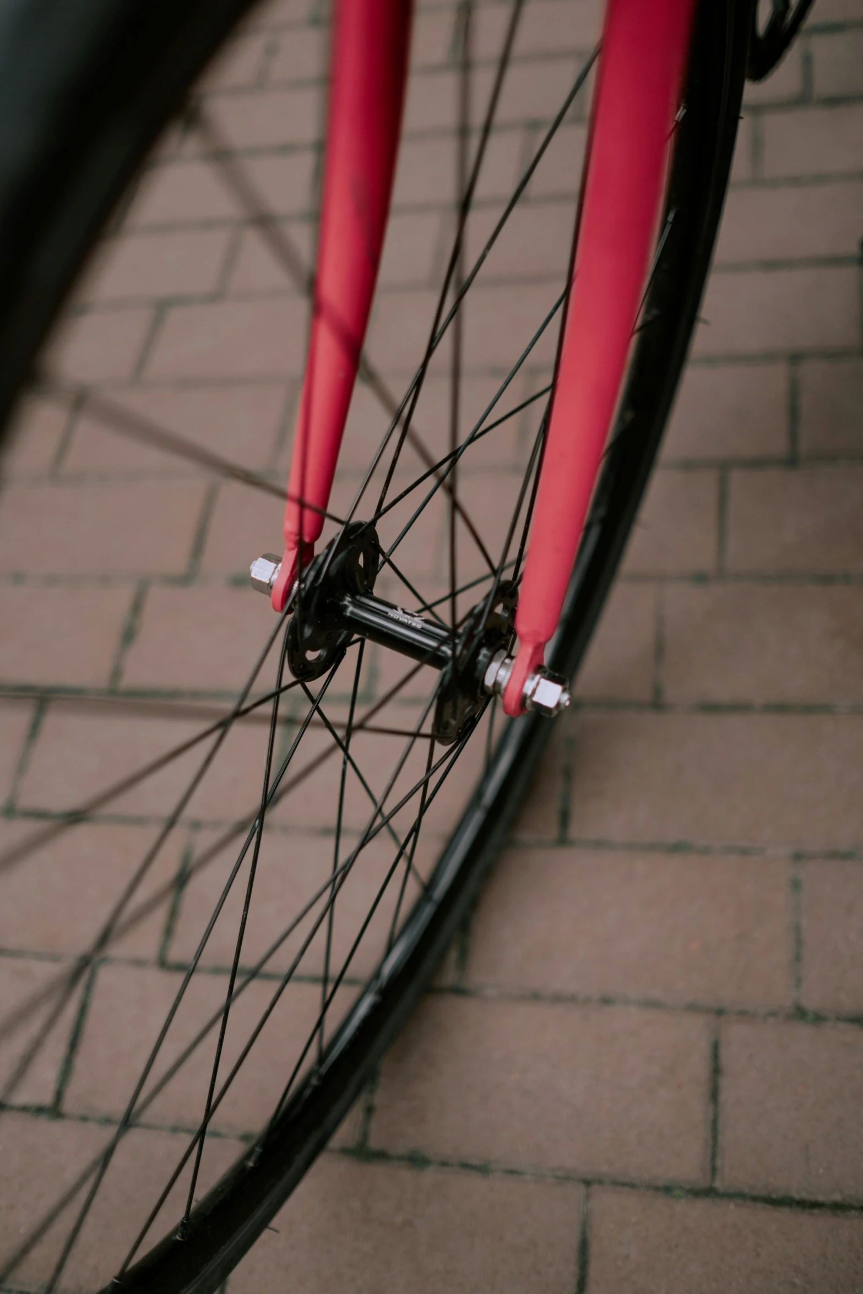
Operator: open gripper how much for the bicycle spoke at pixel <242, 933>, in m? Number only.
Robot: 0.002
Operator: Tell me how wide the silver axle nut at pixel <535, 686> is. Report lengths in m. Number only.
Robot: 0.017
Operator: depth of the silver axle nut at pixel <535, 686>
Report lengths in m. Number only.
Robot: 0.567
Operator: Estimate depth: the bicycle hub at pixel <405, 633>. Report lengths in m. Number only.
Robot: 0.553
